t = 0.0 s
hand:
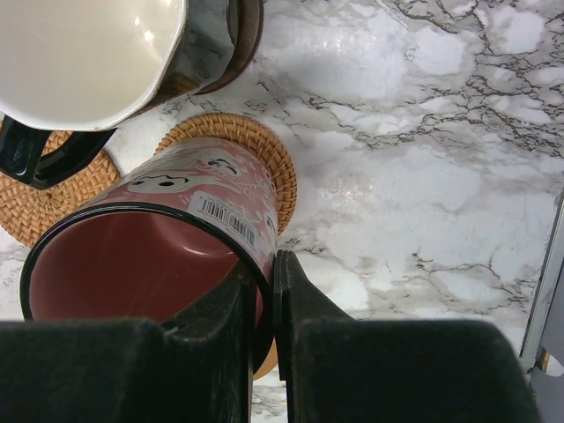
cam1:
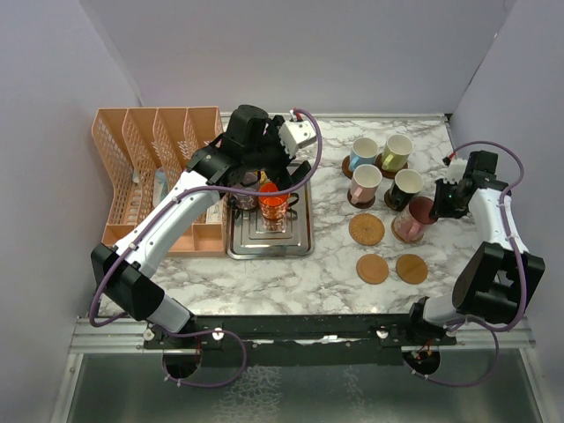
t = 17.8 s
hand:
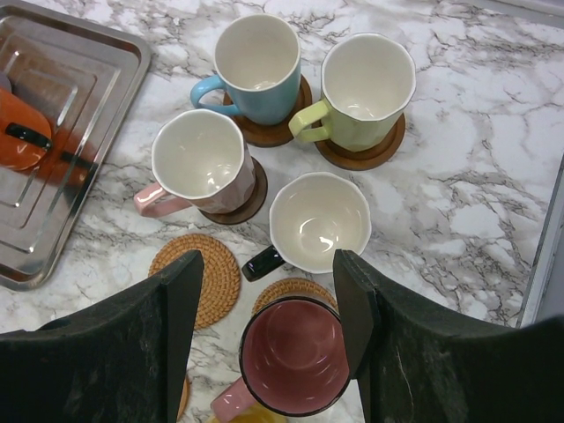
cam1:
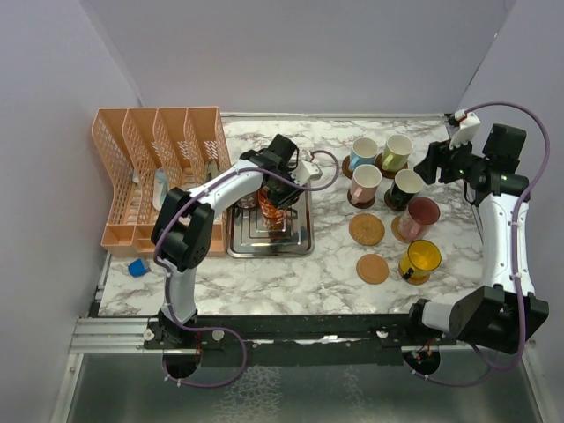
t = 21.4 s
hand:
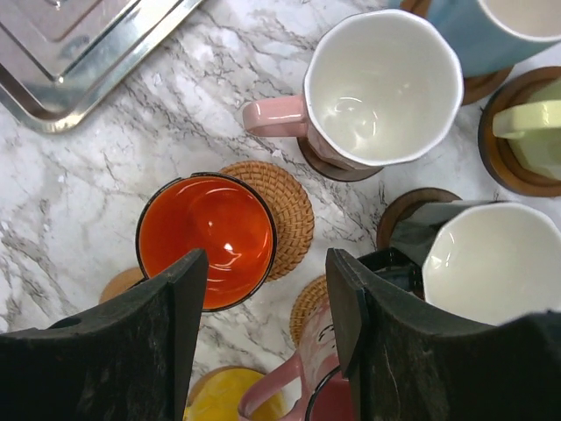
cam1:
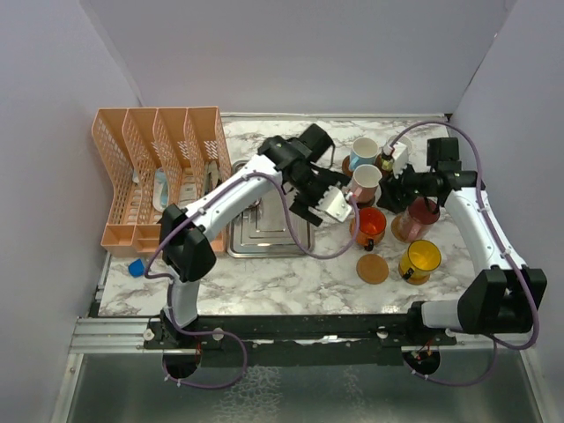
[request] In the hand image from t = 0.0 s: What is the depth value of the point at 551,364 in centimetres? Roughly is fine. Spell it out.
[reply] Twenty-nine centimetres.
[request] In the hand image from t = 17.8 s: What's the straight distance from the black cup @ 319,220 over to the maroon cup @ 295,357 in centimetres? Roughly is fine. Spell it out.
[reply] Fifteen centimetres.
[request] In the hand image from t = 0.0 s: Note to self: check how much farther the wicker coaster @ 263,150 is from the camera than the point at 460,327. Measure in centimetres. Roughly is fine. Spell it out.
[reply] Eighteen centimetres.
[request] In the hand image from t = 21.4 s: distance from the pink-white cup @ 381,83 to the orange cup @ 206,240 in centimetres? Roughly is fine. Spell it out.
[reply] Eighteen centimetres.
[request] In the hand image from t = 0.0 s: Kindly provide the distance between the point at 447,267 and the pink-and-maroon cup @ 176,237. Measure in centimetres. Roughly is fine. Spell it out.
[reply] Nineteen centimetres.
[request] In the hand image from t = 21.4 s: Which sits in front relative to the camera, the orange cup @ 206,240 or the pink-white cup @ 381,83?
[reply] The pink-white cup.
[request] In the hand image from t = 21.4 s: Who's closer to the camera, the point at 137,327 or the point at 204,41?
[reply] The point at 137,327.
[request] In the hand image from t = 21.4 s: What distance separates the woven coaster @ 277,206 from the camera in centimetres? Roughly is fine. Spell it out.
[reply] Thirty centimetres.
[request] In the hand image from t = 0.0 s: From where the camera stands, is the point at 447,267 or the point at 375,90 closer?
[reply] The point at 375,90.
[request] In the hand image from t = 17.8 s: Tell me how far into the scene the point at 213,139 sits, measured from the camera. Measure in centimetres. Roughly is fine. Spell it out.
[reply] Thirty-four centimetres.
